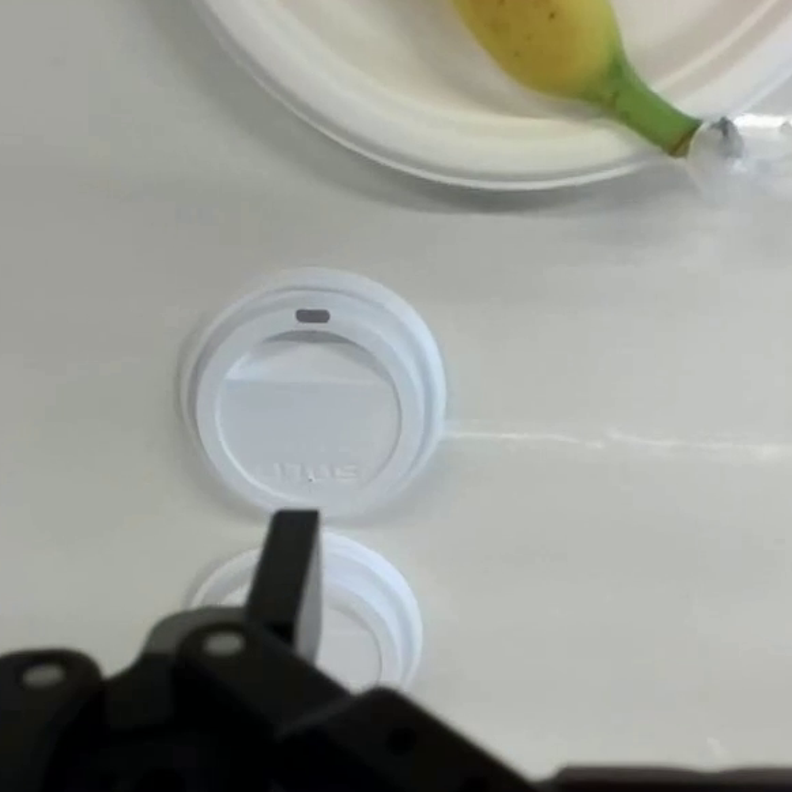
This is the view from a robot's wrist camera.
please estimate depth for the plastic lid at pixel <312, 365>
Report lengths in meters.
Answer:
I'd estimate 0.33 m.
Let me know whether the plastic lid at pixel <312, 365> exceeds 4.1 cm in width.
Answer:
yes
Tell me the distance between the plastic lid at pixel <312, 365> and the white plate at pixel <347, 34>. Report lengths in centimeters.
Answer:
About 10 cm apart.
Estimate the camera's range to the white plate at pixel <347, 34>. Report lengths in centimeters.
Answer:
That's 30 cm.
